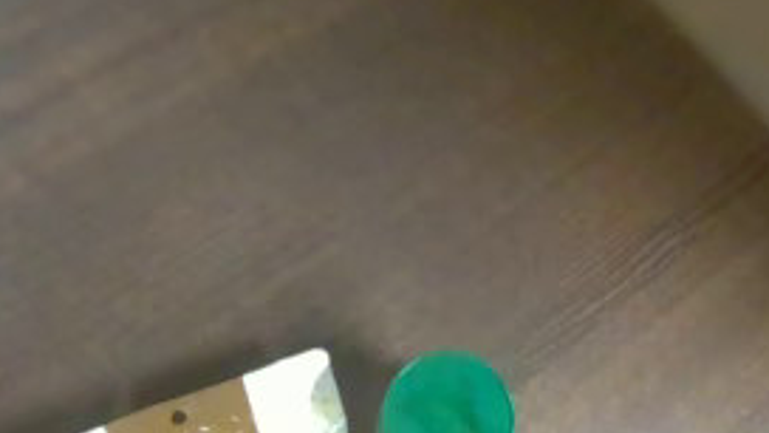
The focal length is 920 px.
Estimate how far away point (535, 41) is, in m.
0.663
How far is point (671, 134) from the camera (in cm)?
65.0
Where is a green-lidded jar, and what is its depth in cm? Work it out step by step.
Pixel: (448, 406)
Edge pixels: (380, 424), (513, 424)
Size in the image = 513 - 380 = 133 px
True size ≈ 6.5 cm
Distance from the camera = focal length × true size / size in the image = 920 × 6.5 / 133 = 45.0 cm
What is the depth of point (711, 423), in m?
0.562
